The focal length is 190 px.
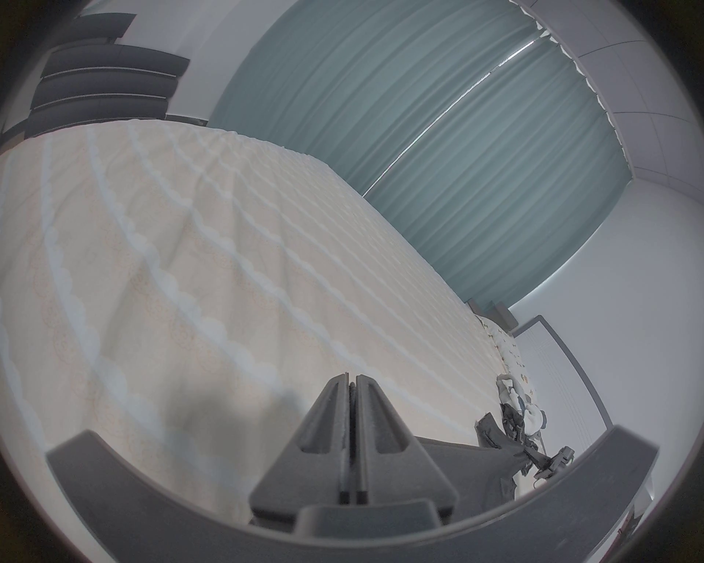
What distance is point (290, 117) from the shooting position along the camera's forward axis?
117.9 centimetres

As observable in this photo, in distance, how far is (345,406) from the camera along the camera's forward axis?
70 millimetres

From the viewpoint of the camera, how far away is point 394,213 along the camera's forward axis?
1391mm

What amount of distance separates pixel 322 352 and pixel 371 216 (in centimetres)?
77.9

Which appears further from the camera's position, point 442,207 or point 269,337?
point 442,207

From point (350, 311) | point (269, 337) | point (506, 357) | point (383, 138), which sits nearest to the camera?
point (269, 337)

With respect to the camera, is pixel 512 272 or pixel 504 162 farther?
pixel 512 272

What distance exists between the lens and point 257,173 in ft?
1.164

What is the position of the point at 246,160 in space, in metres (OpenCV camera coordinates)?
(-0.238, -0.274, 0.355)

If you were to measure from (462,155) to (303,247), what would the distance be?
1443mm

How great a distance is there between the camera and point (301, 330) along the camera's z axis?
0.192m

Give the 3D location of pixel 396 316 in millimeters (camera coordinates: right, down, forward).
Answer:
(89, 70, 365)

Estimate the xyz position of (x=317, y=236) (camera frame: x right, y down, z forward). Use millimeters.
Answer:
(-64, -85, 353)

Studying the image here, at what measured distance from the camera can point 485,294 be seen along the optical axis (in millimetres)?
1581

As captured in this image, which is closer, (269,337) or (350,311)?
(269,337)

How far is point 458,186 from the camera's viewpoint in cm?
119.2

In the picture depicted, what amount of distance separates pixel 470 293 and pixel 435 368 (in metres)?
1.582

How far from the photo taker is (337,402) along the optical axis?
72mm

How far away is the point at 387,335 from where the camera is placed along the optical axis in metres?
0.298

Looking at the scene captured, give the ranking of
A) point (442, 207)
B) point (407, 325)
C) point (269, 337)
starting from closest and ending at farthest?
point (269, 337), point (407, 325), point (442, 207)

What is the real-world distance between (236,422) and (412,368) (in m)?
0.261

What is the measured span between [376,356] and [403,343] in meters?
0.093

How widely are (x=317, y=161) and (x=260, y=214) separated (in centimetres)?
91.1
